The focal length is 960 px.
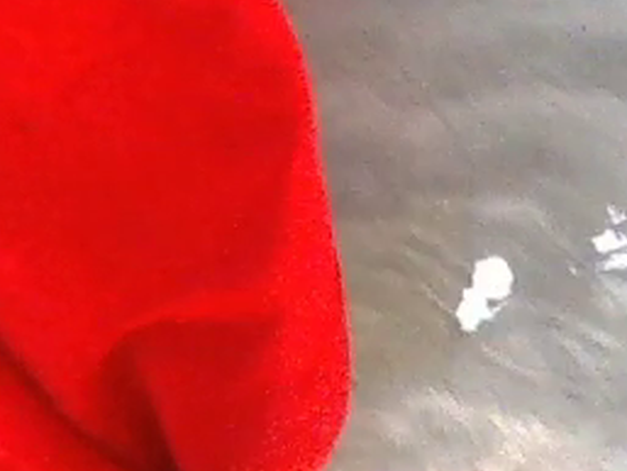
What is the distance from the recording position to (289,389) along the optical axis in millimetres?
97

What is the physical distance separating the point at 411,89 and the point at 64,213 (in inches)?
1.43

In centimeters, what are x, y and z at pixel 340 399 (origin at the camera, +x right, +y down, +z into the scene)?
(0.3, 1.7, 10.3)

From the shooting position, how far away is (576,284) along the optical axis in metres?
0.102

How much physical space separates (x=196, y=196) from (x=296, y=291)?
1.4 cm

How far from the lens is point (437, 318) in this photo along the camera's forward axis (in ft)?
0.343

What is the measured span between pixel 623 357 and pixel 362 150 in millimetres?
36

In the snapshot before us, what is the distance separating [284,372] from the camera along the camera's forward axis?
3.81 inches

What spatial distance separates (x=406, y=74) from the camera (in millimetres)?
93

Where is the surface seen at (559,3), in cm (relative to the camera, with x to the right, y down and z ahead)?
(2.2, -2.1, 8.9)

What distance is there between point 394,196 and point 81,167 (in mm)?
32

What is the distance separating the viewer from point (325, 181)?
9.8 centimetres

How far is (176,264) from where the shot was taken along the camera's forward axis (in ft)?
0.314

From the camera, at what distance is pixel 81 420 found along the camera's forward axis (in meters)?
0.099

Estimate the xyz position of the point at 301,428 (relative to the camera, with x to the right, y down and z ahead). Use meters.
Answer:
(-0.001, 0.020, 0.098)

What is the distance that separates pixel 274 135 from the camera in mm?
92

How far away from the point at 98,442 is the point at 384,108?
0.046 m
